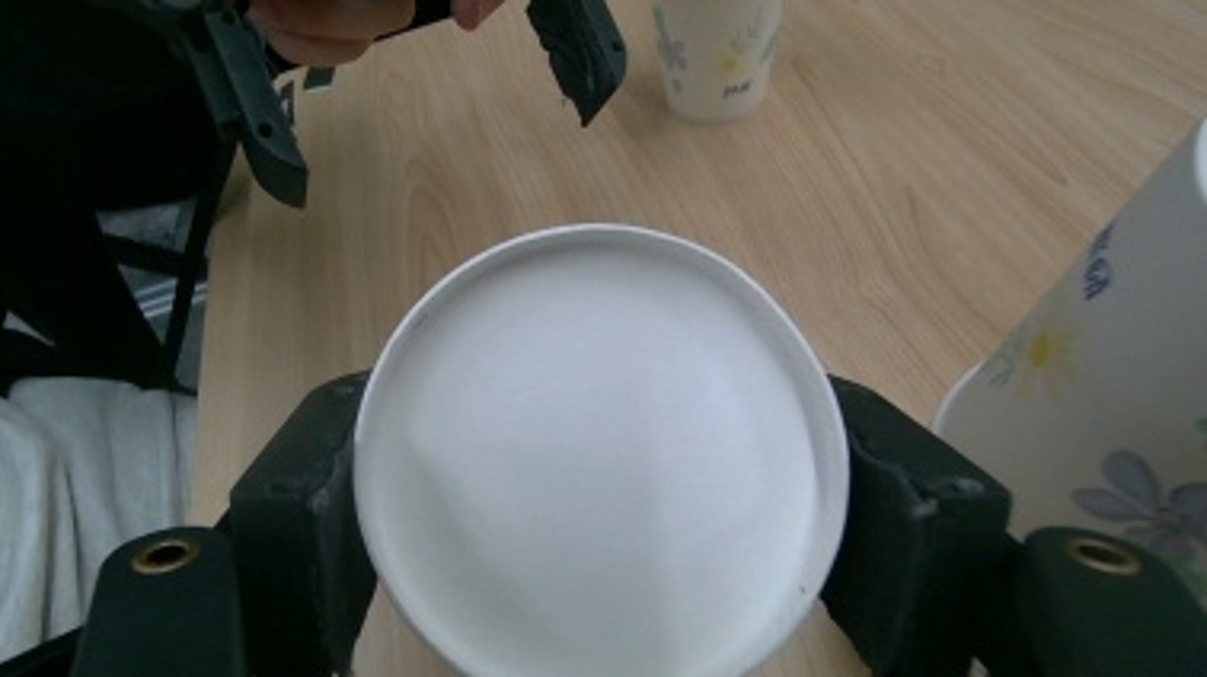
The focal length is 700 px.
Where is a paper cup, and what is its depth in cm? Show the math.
Location: (601, 471)
Endpoints: (429, 643), (772, 300)
Apparent size = √((772 - 429)² + (643 - 300)²) = 485 px
Real size ≈ 5.4 cm
Distance = focal length × real size / apparent size = 700 × 5.4 / 485 = 7.8 cm
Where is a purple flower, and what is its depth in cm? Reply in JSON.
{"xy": [1167, 515], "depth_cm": 10.3}
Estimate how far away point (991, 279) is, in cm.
28.3
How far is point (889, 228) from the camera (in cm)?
30.8
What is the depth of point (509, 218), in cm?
36.1
